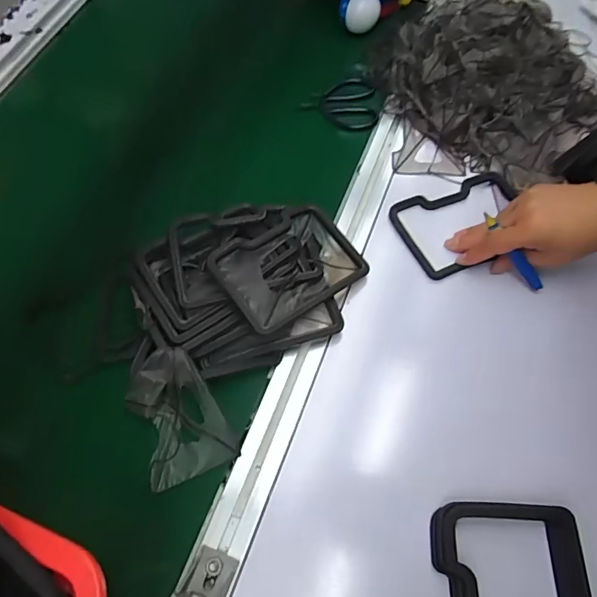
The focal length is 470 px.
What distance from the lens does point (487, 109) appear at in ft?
1.897

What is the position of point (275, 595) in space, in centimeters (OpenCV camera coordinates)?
(-2.8, 35.4, 56.1)

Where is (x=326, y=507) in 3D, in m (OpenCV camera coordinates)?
(0.041, 0.298, 0.671)

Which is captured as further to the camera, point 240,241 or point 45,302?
point 45,302

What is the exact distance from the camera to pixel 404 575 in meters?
0.602

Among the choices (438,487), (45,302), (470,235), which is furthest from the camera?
(45,302)

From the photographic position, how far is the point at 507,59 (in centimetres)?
58.7

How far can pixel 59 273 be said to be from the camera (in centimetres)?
79.3

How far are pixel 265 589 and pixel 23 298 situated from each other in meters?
0.575

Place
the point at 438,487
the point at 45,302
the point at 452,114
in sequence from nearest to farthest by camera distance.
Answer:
the point at 452,114
the point at 438,487
the point at 45,302

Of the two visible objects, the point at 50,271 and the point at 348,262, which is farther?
the point at 50,271

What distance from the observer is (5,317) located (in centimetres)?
75.6

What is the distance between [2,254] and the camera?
2.498ft

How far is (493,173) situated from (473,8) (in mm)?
251

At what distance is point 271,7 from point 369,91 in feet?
1.445

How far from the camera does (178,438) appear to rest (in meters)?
0.443

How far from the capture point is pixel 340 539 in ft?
2.100

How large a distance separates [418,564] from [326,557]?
0.398ft

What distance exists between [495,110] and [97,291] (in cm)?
67.7

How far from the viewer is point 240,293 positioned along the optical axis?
455mm

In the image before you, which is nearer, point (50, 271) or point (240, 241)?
point (240, 241)

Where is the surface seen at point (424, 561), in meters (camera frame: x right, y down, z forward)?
(0.165, 0.346, 0.620)

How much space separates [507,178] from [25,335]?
0.751 m
